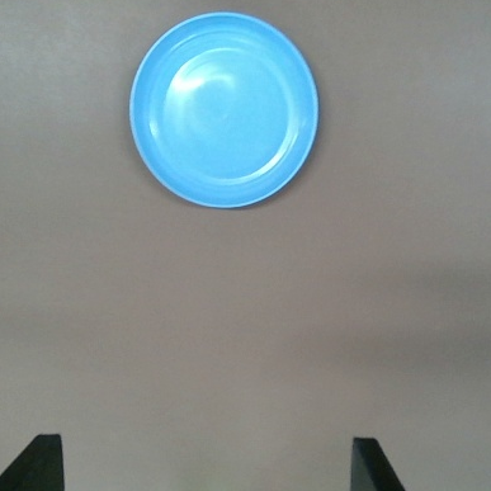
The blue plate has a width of 19.8 centimeters.
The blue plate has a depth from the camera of 52.9 centimeters.
